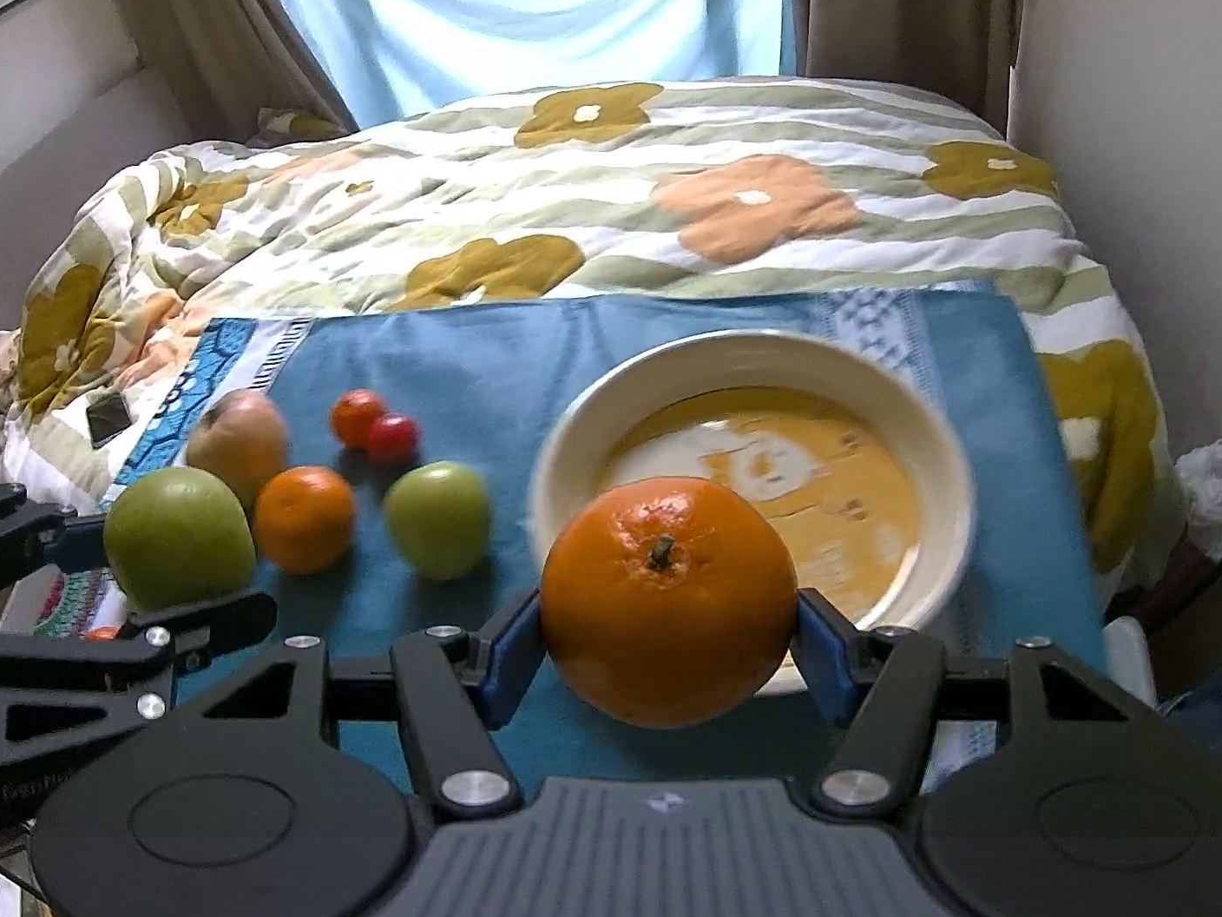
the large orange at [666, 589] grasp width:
5 centimetres
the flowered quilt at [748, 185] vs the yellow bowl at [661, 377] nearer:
the yellow bowl
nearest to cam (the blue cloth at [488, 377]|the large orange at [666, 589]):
the large orange
